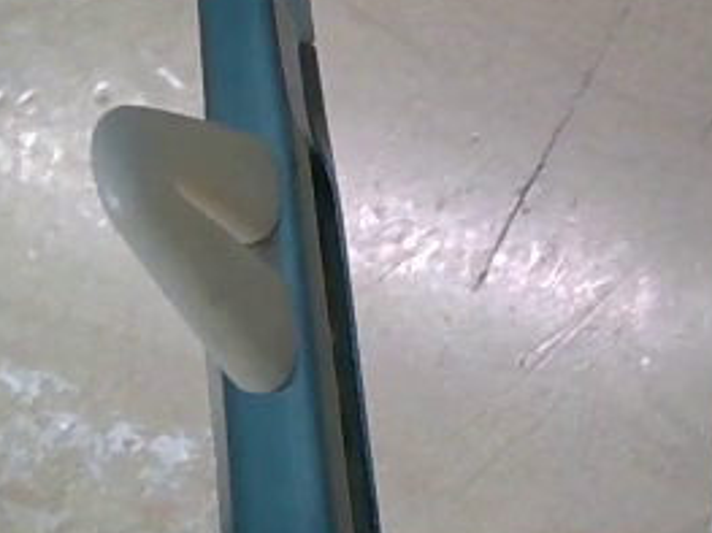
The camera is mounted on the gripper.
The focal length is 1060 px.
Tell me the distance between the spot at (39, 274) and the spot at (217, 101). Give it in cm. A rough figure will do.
approximately 17 cm

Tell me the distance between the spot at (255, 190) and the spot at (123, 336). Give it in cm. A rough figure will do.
approximately 18 cm

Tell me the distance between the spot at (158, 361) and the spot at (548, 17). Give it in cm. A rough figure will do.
approximately 12 cm

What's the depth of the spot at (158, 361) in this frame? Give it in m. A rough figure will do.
approximately 0.25 m

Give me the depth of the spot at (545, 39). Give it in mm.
approximately 197 mm

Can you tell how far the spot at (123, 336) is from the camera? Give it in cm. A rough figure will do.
approximately 25 cm

